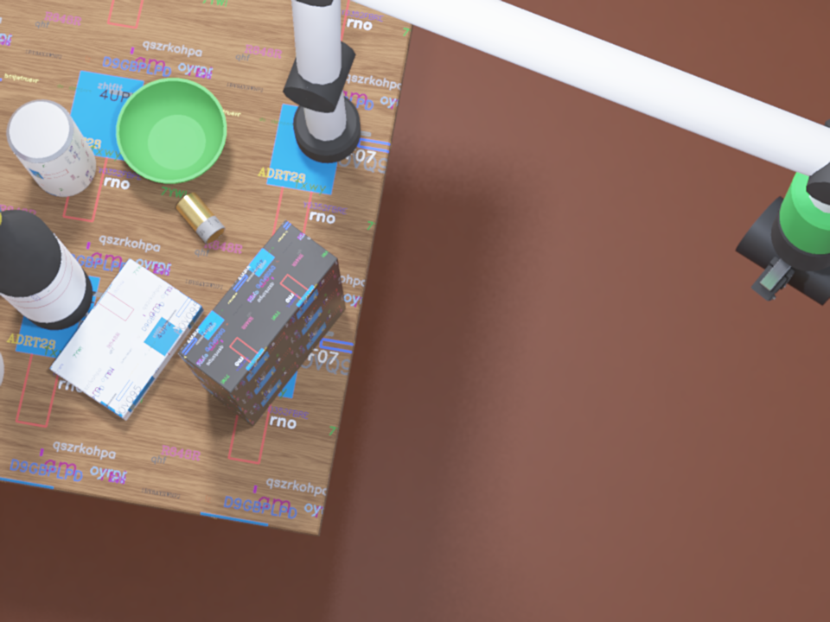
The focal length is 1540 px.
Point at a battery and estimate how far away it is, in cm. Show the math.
Location: (201, 218)
Opposite edges: (183, 198), (217, 238)
Size in pixels = √((217 − 183)² + (238 − 198)²) = 52 px
Real size ≈ 5.5 cm
Depth = focal length × real size / size in pixels = 1540 × 5.5 / 52 = 162.9 cm
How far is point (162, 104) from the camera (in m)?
1.633
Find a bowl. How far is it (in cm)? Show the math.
Location: (171, 130)
Opposite edges: (133, 169), (209, 92)
Size in pixels = √((209 − 133)² + (169 − 92)²) = 108 px
Real size ≈ 11.3 cm
Depth = focal length × real size / size in pixels = 1540 × 11.3 / 108 = 161.1 cm
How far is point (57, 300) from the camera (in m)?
1.497
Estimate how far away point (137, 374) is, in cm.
156.1
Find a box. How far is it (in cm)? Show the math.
Location: (127, 339)
Opposite edges: (88, 394), (166, 283)
Size in pixels = √((166 − 88)² + (394 − 283)²) = 136 px
Real size ≈ 13.7 cm
Depth = focal length × real size / size in pixels = 1540 × 13.7 / 136 = 155.1 cm
